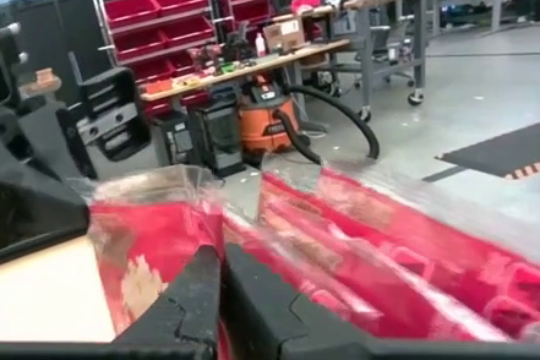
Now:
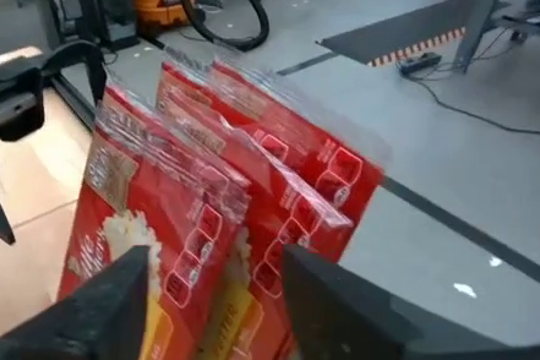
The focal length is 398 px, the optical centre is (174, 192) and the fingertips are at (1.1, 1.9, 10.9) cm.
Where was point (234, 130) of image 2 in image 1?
[352, 241]
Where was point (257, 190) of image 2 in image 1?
[392, 322]
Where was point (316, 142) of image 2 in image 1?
[474, 256]
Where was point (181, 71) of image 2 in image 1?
[284, 181]
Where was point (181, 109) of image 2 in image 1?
[283, 220]
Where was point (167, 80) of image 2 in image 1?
[267, 190]
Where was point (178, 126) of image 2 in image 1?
[279, 240]
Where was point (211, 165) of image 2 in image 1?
[324, 289]
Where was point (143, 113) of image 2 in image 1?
[240, 225]
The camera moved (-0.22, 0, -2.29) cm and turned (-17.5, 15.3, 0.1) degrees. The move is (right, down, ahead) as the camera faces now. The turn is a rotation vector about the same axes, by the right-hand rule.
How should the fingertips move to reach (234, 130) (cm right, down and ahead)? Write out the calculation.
Same point in image 1: (352, 241)
Lens distortion: small, but the parallax is too slight for a reliable depth
Depth by eye ≈ 15.3 cm
Right of the camera = (x - centre x) × depth / focal length = (234 - 174) × 15.3 / 398 = 2.3 cm
Down from the camera = (y - centre y) × depth / focal length = (130 - 192) × 15.3 / 398 = -2.4 cm
Offset = (right, down, depth) - fingertips = (2.3, -2.4, 15.3) - (1.1, 1.9, 10.9) = (1.2, -4.3, 4.4) cm
If I closed now, would that point be between the fingertips? no
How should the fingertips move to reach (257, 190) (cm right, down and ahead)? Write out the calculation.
Same point in image 1: (392, 322)
Lens distortion: small
Corrected for the turn = (392, 322) rotated by (17.5, -15.3, -0.1) degrees = (262, 189)
Disparity in x = 262 - 257 = 5 px, too small to triangulate
Depth by eye ≈ 14.7 cm
Right of the camera = (x - centre x) × depth / focal length = (257 - 174) × 14.7 / 398 = 3.1 cm
Down from the camera = (y - centre y) × depth / focal length = (190 - 192) × 14.7 / 398 = -0.1 cm
Offset = (right, down, depth) - fingertips = (3.1, -0.1, 14.7) - (1.1, 1.9, 10.9) = (2.0, -2.0, 3.8) cm
If I closed now, would that point be between the fingertips? no
